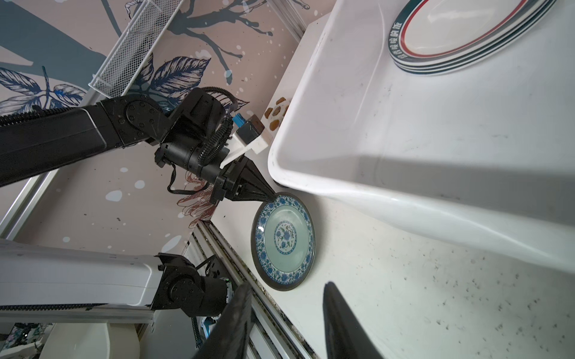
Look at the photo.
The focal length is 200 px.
(1) relative to the plastic bin near (404, 140), is the teal floral plate near (283, 242) left or right in the picture?
Solution: left
(2) When the teal floral plate near (283, 242) is moved to the plastic bin near (404, 140), is the motion up or down in the image?
Solution: up
(3) Is 10 cm forward too far, in the sense that the gripper's fingertips would go past the teal floral plate near (283, 242)? True or false?
Solution: false
